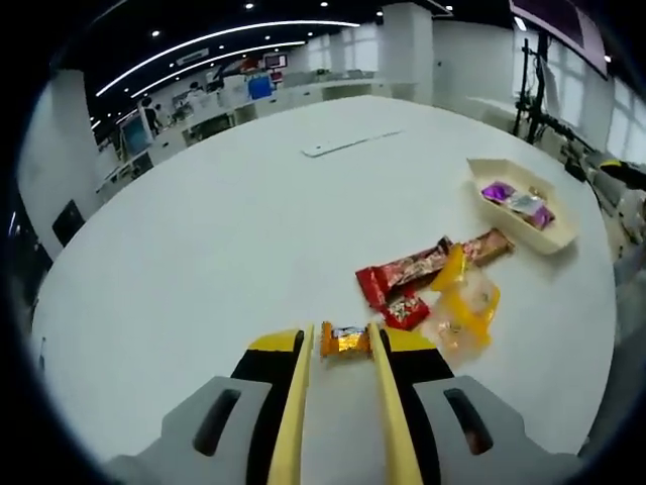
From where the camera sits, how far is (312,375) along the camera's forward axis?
0.124m

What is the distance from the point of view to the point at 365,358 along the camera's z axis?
0.131 meters

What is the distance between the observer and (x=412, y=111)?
66.3cm

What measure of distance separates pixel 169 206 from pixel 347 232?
0.357m

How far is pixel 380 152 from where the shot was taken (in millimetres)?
371

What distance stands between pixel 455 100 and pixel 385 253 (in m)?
5.007

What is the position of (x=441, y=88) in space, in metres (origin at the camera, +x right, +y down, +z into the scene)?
(2.269, -3.322, 3.414)

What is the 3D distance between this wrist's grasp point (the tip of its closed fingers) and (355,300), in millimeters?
44

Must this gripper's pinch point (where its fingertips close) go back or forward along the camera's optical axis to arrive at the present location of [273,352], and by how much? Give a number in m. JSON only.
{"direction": "back", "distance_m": 0.045}

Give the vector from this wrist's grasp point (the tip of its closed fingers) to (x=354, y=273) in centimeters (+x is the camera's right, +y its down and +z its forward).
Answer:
(1.6, -2.2, 5.3)

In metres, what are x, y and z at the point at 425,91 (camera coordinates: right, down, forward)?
(1.787, -3.041, 3.343)

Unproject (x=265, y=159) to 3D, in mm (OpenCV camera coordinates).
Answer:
(-148, -164, 396)

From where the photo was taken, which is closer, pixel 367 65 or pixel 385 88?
pixel 385 88

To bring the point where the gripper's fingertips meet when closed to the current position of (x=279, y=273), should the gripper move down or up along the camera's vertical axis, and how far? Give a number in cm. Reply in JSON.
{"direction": "up", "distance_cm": 1.9}

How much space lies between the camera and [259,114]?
181.4 cm

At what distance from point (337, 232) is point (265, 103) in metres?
2.209

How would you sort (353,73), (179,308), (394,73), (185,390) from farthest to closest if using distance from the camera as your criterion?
(353,73) → (394,73) → (179,308) → (185,390)

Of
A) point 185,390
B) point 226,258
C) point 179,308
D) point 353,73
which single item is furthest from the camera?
point 353,73

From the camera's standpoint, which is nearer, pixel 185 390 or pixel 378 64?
pixel 185 390

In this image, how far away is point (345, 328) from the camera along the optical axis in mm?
133

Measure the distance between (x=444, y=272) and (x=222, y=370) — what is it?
186 mm

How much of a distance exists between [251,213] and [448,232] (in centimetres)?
24.0

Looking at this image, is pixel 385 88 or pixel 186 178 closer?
pixel 186 178

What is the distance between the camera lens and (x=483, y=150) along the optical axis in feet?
1.283

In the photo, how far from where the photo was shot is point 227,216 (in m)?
0.263

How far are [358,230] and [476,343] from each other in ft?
0.511

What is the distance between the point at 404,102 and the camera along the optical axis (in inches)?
32.77
